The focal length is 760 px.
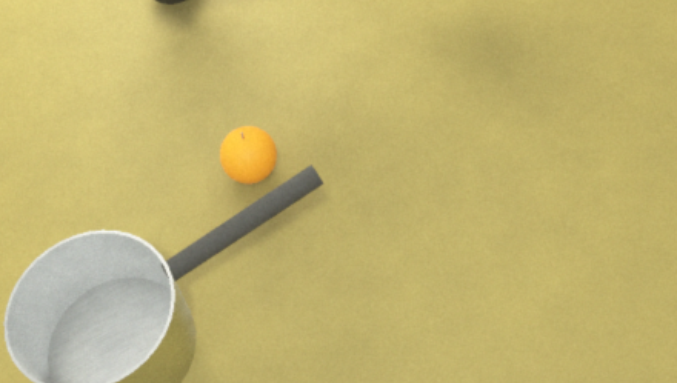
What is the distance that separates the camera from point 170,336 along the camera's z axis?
0.678 meters

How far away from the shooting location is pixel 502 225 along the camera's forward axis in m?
0.812

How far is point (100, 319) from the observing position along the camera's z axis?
780mm

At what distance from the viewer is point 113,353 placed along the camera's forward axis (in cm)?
75.7

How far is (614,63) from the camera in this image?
91.8 cm

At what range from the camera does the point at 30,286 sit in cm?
72.4

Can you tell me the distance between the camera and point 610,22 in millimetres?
954

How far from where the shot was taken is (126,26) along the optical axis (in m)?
1.035

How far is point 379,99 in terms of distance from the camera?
0.921 meters
